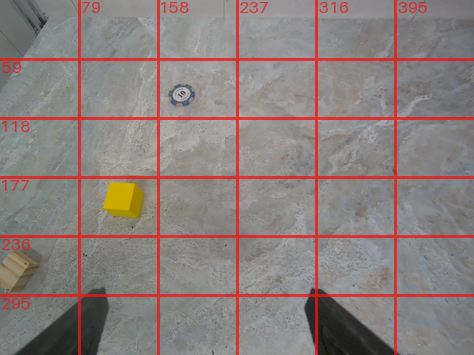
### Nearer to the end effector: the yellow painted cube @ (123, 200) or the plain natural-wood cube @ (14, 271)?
the yellow painted cube

